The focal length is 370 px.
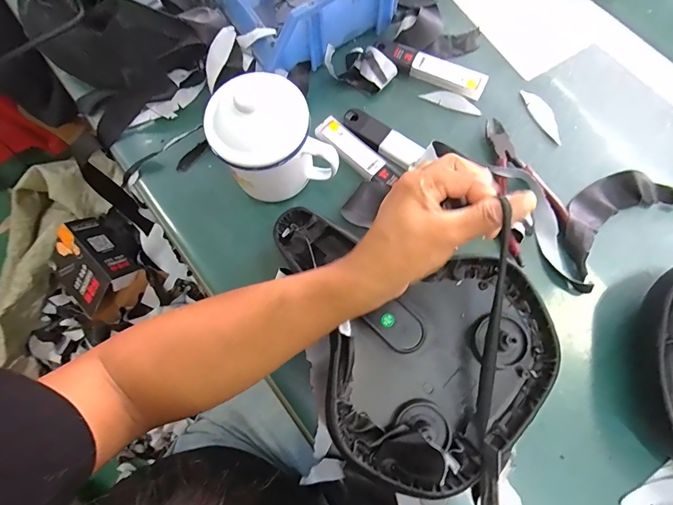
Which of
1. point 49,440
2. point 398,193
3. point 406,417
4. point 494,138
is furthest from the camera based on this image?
point 494,138

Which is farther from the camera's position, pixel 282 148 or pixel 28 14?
pixel 28 14

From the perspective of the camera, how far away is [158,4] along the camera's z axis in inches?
15.28

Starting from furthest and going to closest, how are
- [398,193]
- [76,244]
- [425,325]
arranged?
1. [76,244]
2. [425,325]
3. [398,193]

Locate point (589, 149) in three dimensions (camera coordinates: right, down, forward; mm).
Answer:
(263, -107, 387)

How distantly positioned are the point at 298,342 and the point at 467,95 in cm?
32.0

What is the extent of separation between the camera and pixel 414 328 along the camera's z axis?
11.55 inches

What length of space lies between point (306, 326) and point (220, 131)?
0.168 m

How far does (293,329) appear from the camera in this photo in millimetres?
247

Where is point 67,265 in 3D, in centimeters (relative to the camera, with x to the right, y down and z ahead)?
(-49.3, 2.4, 68.3)

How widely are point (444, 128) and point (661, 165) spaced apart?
22.1cm

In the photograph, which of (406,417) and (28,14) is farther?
(28,14)

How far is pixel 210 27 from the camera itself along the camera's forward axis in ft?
1.259

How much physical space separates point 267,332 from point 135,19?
14.09 inches

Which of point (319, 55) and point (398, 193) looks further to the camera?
point (319, 55)

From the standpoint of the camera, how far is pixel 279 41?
0.366 meters

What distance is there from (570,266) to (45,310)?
35.87 inches

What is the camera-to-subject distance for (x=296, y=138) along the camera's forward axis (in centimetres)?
29.8

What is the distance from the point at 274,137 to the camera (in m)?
0.292

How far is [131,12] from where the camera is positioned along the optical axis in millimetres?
378

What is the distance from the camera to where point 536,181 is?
356mm

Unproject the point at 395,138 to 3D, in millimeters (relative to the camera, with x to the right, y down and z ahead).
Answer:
(61, -117, 382)

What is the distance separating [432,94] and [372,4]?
112mm
